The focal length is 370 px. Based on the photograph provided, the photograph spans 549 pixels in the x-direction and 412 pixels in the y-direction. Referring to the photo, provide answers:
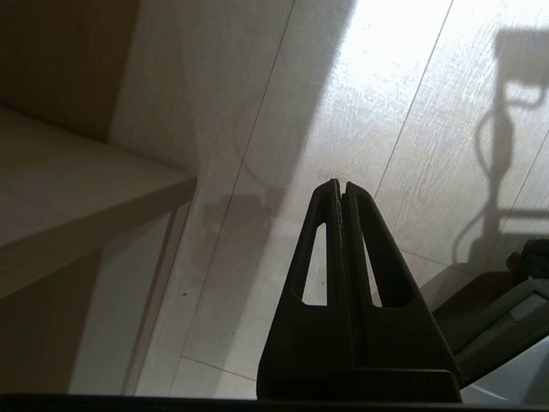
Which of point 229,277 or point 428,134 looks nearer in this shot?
point 428,134

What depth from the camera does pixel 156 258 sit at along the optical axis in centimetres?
47.7

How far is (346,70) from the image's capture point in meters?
0.478

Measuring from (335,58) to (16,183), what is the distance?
369mm

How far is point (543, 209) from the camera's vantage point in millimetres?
486

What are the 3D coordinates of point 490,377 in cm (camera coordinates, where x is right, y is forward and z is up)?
(18.5, 30.0, -14.7)

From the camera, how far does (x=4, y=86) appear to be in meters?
0.521

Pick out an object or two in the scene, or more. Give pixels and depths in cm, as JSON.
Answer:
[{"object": "board", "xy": [27, 188], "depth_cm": 28.3}]

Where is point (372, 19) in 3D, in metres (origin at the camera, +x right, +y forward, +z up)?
(0.124, 0.461, 0.235)

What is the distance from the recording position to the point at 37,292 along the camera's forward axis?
0.522 metres

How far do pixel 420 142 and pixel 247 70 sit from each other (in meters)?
0.246

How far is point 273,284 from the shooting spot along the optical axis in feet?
1.793

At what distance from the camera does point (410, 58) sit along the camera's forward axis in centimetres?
46.6

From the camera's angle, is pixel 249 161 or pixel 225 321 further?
pixel 225 321

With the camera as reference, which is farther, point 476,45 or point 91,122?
point 91,122

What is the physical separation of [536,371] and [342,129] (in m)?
0.340

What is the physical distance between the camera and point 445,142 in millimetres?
482

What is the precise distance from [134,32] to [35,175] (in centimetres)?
26.5
